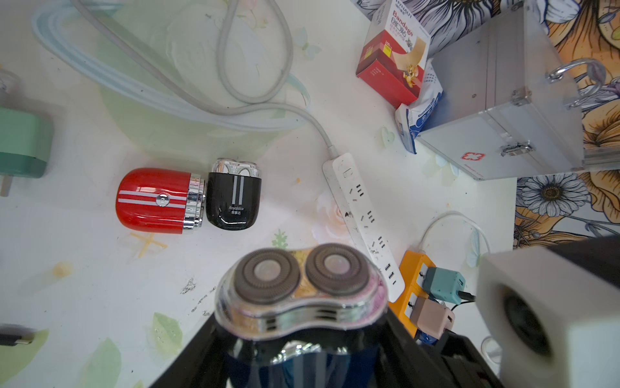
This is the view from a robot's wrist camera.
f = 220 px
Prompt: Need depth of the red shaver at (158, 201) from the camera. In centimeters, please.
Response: 19.5 cm

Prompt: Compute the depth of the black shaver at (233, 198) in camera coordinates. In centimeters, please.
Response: 22.4 cm

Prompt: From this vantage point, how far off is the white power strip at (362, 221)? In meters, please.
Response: 0.313 m

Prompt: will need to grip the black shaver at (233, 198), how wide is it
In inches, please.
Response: 2.1 in

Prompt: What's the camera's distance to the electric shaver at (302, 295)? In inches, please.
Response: 2.6 in

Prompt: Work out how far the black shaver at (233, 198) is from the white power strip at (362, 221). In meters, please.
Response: 0.184 m

